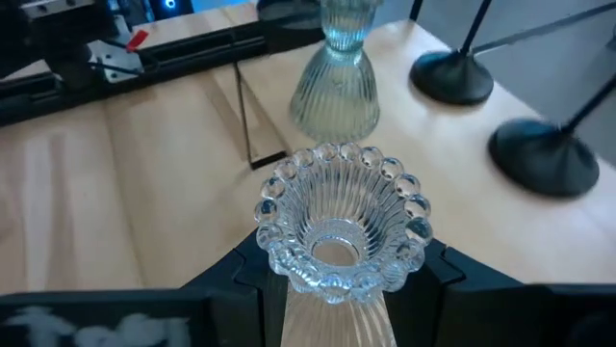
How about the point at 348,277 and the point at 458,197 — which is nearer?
the point at 348,277

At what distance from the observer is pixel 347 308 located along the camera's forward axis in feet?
0.975

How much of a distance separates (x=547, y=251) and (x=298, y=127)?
0.175 metres

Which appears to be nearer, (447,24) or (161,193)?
(161,193)

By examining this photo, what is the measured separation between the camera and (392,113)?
0.811 feet

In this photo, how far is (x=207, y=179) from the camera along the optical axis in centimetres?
38.0

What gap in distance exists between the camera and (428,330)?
68 mm

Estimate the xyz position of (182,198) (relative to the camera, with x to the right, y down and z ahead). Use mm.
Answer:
(-143, 28, 363)

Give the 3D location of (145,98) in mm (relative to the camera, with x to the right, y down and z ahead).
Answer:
(-237, -111, 462)

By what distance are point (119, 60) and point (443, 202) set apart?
0.485 m

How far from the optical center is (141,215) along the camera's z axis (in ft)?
1.141

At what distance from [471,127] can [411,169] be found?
0.069m

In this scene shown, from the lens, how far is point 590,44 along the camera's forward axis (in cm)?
215.1

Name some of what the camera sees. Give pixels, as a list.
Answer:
- clear ribbed glass holder (337,221)

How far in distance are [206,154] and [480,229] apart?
323mm

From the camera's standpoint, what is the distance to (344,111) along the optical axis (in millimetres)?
219

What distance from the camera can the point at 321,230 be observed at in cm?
10.8

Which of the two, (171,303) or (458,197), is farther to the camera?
(458,197)
